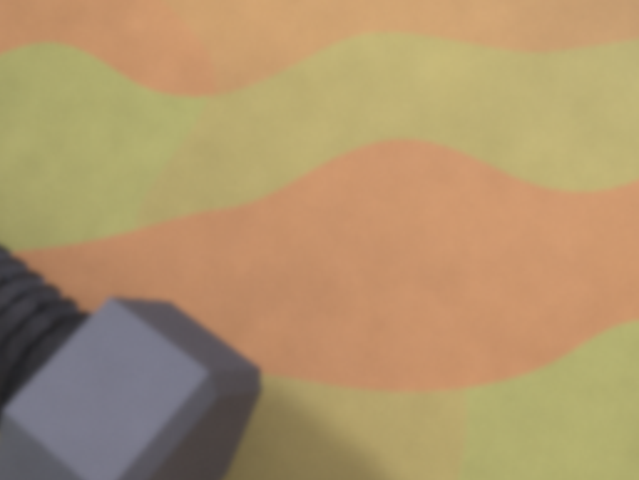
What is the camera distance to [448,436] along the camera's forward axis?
0.16m

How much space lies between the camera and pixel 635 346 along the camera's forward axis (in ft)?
0.54

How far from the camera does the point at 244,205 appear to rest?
0.17 m

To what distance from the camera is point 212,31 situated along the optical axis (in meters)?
0.19

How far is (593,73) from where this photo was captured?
0.619ft
